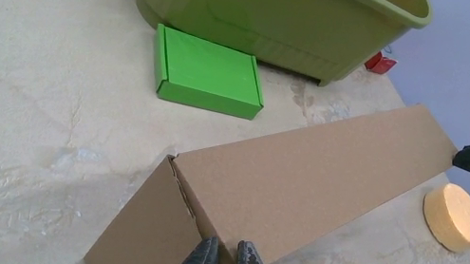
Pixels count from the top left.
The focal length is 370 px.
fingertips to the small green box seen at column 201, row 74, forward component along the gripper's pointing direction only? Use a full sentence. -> In the gripper's forward direction, the gap from the tips to the small green box measures 292 millimetres.
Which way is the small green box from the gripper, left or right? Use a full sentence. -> To line up with the small green box, the gripper must shift left.
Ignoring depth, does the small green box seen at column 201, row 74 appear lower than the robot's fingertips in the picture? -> No.
